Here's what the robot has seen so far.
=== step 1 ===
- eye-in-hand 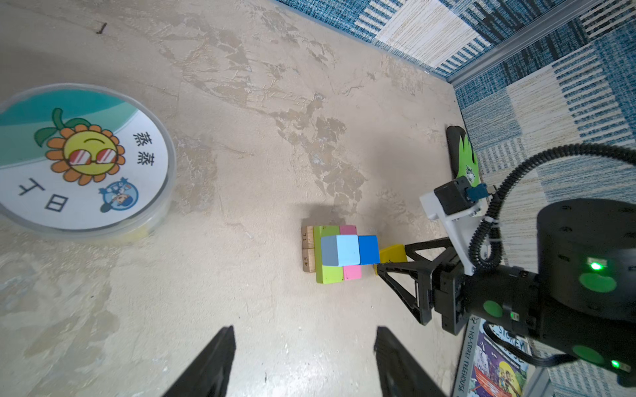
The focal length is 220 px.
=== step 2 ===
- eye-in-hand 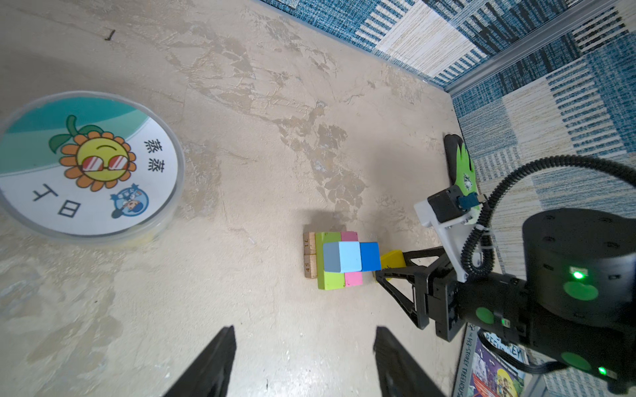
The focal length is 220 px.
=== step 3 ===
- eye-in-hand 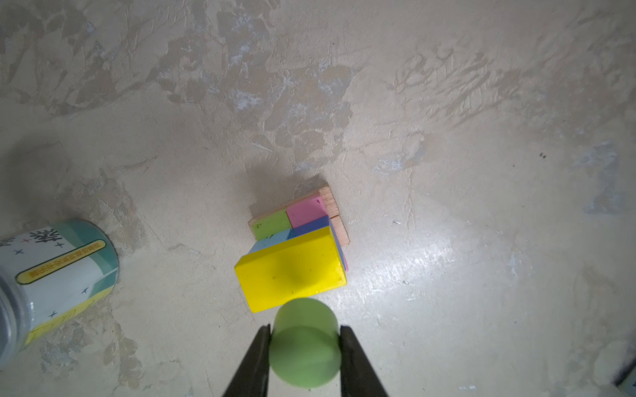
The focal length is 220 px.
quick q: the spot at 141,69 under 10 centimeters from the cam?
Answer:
No.
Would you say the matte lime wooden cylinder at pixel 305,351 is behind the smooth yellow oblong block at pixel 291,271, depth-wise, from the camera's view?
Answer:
No.
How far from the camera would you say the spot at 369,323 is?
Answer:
About 21.0 centimeters.
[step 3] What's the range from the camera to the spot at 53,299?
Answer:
About 16.7 centimeters.
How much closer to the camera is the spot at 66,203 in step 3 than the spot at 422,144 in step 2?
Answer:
28.6 centimeters.
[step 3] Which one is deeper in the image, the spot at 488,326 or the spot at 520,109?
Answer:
The spot at 488,326.
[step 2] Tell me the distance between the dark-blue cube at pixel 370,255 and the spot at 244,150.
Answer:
About 18.6 centimeters.
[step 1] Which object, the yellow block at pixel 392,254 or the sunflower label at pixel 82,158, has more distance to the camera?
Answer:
The yellow block.
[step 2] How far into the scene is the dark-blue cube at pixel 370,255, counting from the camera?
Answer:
About 25.3 centimeters.
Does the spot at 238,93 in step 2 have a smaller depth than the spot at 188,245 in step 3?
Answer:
No.
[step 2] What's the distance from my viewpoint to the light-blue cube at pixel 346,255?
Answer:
About 23.6 centimeters.
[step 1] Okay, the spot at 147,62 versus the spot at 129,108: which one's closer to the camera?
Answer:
The spot at 129,108.
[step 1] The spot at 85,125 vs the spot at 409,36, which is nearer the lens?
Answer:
The spot at 85,125.
